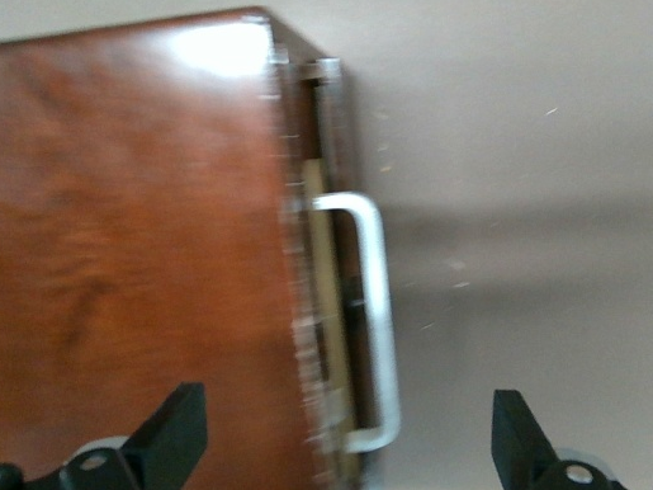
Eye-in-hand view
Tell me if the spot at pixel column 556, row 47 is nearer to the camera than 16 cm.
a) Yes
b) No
b
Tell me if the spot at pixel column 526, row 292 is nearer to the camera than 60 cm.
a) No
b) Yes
b
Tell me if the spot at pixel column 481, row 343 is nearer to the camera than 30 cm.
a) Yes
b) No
b
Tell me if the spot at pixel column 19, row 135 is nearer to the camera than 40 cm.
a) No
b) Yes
b
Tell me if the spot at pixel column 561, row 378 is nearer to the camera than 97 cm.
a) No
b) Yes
b
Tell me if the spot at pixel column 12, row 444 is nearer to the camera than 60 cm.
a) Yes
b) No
a
